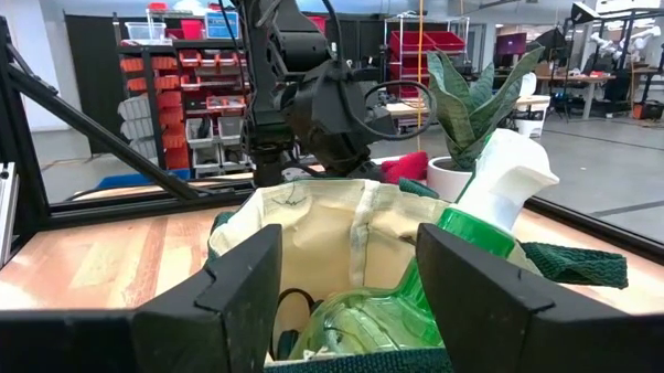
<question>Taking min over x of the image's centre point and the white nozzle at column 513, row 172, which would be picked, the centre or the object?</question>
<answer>The centre.</answer>
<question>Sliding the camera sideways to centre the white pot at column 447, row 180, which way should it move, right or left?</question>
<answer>Right.</answer>
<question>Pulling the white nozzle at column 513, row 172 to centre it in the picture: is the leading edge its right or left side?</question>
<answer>Left.</answer>
